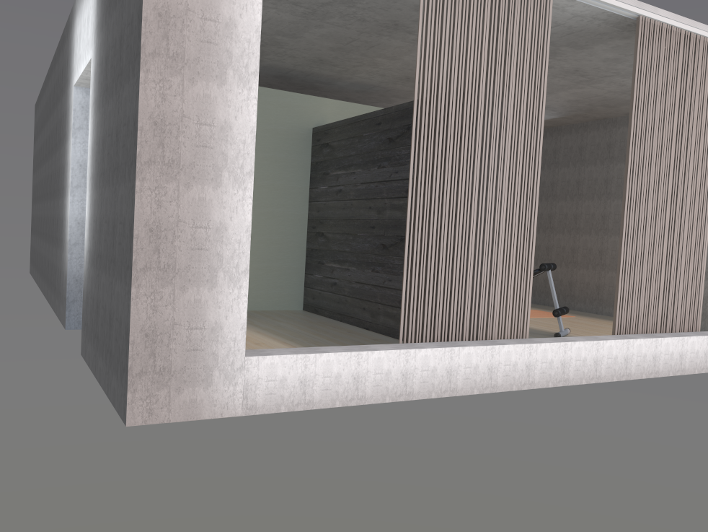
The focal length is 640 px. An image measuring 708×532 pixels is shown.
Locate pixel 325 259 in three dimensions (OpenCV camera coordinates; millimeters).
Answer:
(-317, -72, 7114)

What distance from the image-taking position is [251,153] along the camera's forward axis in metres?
3.24

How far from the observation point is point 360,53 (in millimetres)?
6523

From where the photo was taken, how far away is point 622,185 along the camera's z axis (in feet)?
28.8

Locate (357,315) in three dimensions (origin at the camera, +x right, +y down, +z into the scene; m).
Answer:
(0.03, 0.50, 6.46)

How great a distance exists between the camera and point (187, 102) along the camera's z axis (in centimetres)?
307

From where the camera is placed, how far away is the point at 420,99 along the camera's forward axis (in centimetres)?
397

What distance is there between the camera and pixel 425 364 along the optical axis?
388cm

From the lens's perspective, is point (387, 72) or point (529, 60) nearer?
point (529, 60)

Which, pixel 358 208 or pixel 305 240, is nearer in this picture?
pixel 358 208

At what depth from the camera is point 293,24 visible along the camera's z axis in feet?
18.8

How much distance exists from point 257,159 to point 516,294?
3.75 m

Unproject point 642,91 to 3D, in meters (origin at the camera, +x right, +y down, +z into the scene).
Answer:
(2.25, -1.36, 4.99)

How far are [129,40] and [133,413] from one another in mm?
1840

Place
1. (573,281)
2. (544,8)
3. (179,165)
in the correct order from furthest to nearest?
(573,281)
(544,8)
(179,165)

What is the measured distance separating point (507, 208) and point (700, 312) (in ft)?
7.91

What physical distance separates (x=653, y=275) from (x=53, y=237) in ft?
19.4

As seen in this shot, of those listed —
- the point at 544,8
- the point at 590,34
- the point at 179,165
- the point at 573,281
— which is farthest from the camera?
the point at 573,281

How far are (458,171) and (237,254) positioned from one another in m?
1.69

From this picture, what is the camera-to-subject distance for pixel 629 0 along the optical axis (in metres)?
4.80

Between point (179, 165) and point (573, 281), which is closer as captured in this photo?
point (179, 165)

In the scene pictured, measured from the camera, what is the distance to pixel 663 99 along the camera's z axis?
5116 millimetres

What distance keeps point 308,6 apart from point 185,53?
2510 millimetres
